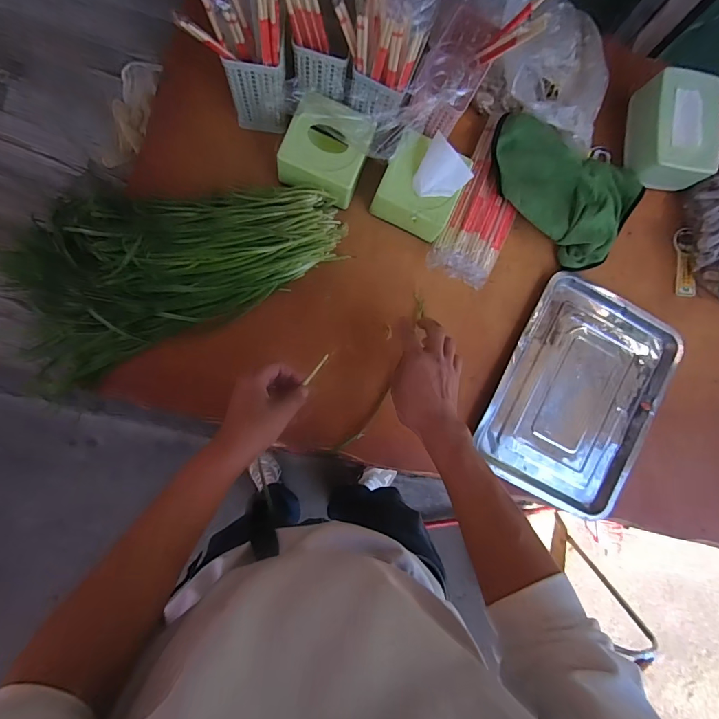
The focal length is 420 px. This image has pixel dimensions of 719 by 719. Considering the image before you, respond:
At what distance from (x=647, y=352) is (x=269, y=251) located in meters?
0.618

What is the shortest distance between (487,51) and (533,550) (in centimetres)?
57.2

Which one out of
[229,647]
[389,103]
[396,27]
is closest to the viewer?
[229,647]

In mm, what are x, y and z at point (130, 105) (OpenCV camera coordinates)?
(-357, -396, 657)

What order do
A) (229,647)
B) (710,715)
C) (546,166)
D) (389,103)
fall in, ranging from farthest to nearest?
(710,715), (546,166), (389,103), (229,647)

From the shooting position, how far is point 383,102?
53.9 centimetres

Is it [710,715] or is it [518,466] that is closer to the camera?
[518,466]

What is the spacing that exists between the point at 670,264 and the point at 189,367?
793 millimetres

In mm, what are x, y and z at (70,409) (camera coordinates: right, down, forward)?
(-838, 145, 1223)

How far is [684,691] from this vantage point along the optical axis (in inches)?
57.57

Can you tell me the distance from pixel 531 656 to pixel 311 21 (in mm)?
681

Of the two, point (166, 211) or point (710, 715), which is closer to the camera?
point (166, 211)

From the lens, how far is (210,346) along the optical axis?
59.5cm

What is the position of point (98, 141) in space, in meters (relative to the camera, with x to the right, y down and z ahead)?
(-0.407, -0.340, 0.658)

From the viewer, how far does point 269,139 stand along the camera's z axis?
2.109 ft

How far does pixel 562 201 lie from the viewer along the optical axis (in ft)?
2.092

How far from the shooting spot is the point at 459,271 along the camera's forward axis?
0.653 meters

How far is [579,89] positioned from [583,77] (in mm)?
15

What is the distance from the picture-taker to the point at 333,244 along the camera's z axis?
1.874 feet

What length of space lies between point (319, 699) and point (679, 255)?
2.666 feet

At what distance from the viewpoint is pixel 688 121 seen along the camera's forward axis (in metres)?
0.634

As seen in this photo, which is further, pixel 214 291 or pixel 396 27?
pixel 214 291

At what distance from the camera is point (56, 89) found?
25.25 inches
